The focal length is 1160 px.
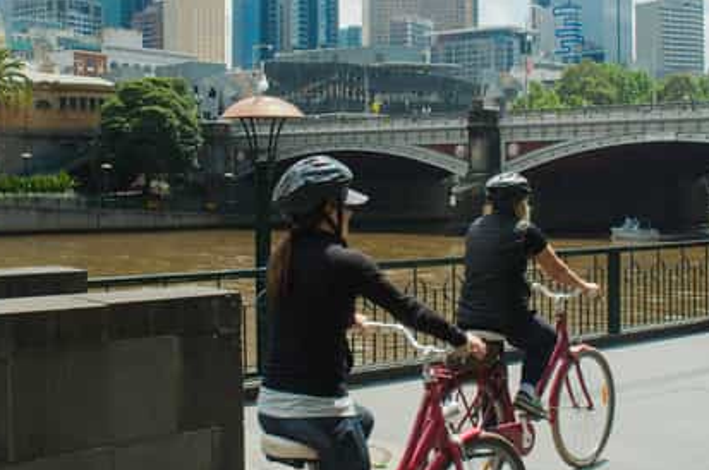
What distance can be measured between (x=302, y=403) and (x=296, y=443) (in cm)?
12

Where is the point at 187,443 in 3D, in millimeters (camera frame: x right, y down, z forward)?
(-793, 993, 5641)

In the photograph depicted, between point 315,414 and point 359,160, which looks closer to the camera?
point 315,414

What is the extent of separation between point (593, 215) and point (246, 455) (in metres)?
57.4

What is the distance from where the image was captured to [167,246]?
166 feet

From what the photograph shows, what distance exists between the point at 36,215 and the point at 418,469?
56.1m

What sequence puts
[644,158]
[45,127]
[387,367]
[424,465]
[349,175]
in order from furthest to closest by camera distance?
1. [45,127]
2. [644,158]
3. [387,367]
4. [424,465]
5. [349,175]

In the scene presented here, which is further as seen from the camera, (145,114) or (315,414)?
(145,114)

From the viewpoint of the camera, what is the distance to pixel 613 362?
1013cm

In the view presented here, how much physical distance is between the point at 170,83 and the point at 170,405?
65.3m

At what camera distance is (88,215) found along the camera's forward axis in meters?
58.9

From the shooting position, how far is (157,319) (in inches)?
217

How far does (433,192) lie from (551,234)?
654 inches

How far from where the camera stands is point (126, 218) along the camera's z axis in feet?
197

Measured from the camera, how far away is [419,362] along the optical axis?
31.0 feet

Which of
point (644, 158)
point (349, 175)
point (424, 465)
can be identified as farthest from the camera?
point (644, 158)

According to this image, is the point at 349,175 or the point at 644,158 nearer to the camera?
the point at 349,175

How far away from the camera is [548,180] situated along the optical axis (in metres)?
60.5

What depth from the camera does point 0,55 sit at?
68.8 meters

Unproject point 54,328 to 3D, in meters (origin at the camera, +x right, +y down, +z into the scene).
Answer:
(-1.32, 0.41, 5.19)

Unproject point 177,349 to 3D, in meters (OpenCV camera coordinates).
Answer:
(-0.84, 0.54, 5.57)

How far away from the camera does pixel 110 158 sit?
66.8 m

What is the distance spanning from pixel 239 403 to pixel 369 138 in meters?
55.2
